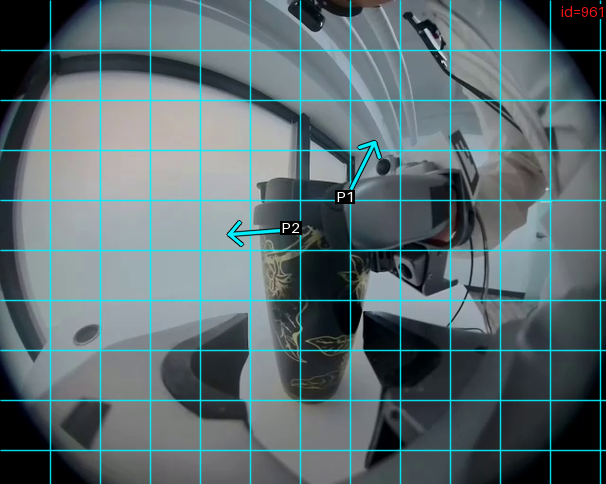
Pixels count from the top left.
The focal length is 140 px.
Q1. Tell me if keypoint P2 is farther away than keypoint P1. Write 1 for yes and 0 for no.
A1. 0

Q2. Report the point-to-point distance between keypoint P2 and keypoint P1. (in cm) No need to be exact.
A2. 184 centimetres.

